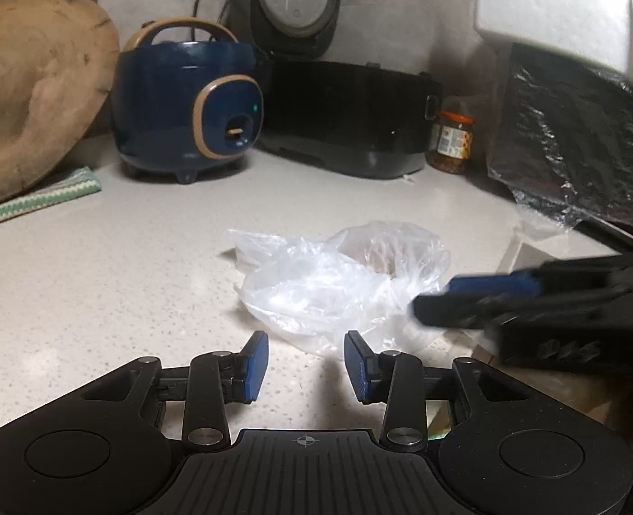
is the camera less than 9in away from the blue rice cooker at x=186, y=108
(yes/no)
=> no
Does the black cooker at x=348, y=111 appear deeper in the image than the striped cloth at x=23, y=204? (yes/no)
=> yes
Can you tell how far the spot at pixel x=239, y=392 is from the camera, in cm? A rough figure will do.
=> The depth is 10cm.
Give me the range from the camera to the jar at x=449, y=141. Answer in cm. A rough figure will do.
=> I'd estimate 56cm.
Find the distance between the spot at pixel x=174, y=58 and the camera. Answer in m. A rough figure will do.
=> That's 0.30m.
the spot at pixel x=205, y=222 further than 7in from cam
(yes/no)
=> yes
